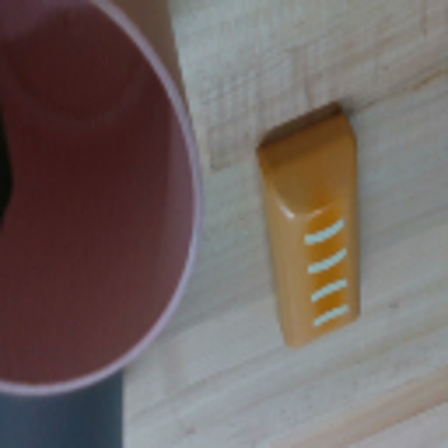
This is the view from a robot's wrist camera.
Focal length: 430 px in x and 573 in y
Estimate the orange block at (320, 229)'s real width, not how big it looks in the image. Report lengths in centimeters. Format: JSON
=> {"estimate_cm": 4.3}
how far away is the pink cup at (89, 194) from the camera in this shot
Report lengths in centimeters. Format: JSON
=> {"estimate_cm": 14.5}
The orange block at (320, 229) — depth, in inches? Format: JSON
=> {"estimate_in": 8.1}
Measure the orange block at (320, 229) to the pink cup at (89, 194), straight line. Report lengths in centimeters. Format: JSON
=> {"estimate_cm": 11.0}
